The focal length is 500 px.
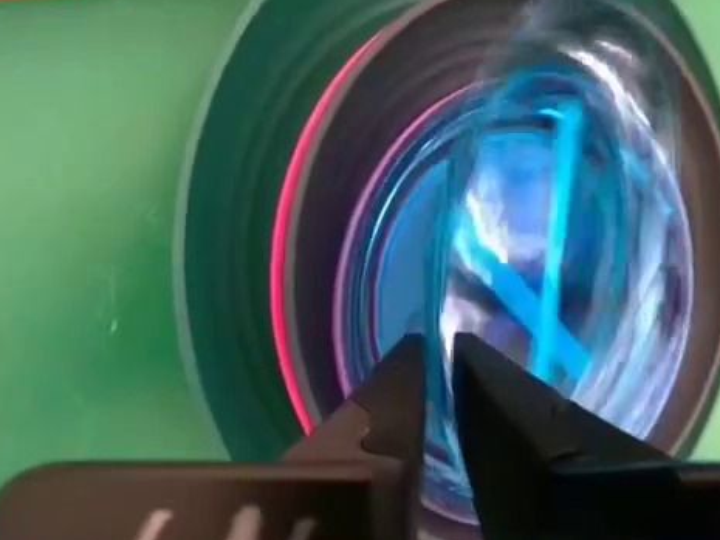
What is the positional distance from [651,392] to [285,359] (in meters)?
0.151

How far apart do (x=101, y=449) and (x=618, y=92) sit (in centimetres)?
21.4

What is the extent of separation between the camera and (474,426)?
0.083 metres

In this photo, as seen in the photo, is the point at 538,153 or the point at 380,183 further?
the point at 538,153

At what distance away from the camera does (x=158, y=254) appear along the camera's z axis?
0.154 meters

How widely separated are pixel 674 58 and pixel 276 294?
18.5 cm

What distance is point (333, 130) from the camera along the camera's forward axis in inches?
5.64

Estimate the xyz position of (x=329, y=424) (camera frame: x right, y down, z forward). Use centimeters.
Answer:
(-0.4, 2.0, 6.6)

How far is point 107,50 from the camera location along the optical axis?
147mm

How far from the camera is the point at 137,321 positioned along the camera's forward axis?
153mm

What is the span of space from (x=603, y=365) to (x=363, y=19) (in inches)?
5.95

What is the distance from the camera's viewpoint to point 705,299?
20.5 centimetres

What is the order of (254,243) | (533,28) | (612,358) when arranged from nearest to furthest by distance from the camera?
(254,243)
(533,28)
(612,358)

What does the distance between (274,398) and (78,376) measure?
0.056m

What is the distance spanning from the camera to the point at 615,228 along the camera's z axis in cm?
18.8

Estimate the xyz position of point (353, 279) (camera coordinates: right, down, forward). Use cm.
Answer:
(-0.2, 0.3, 14.9)

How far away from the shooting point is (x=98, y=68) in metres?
0.146

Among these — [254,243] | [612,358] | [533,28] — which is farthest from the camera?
[612,358]

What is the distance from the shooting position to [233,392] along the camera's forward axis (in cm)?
14.4

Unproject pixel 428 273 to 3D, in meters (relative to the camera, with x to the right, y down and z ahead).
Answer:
(0.022, 0.001, 0.160)

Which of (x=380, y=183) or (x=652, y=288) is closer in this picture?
(x=380, y=183)

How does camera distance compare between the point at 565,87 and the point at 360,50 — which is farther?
the point at 565,87

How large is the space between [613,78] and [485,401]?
0.161m
